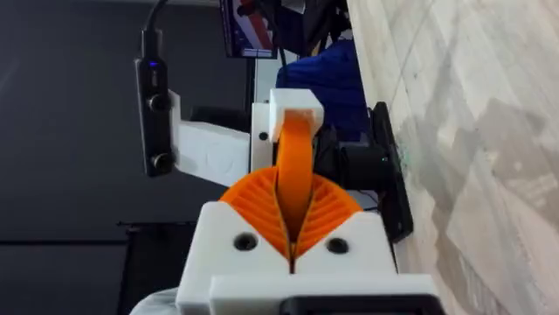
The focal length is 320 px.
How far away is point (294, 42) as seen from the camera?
2.040 m

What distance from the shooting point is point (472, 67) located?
28.1cm

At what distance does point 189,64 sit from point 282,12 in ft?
3.028

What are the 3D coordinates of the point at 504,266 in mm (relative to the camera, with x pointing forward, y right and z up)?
(240, 167, -85)

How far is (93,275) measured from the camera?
1.639 m

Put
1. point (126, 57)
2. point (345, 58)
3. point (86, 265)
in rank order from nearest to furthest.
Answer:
1. point (345, 58)
2. point (86, 265)
3. point (126, 57)

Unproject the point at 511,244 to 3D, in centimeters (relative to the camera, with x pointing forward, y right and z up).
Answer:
(23.4, 16.7, -6.7)

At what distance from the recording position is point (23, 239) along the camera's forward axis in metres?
1.681

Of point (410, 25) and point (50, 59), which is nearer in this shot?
point (410, 25)

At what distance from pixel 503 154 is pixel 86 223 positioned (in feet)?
6.492

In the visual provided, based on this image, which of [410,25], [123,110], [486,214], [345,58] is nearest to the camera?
[486,214]

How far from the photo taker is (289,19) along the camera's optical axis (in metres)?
1.966

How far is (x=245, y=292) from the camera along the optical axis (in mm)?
102

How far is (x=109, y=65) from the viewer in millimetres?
2191

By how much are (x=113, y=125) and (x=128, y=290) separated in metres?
1.003

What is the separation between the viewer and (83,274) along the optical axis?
1.635 m

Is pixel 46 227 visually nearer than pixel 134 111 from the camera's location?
Yes

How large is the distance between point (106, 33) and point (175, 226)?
1.586m

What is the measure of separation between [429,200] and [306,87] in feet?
4.092

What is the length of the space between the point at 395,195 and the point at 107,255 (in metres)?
1.731

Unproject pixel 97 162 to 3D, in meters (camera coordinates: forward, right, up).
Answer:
(1.883, -1.097, -0.054)

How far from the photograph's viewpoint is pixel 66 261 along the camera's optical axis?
1.654 meters
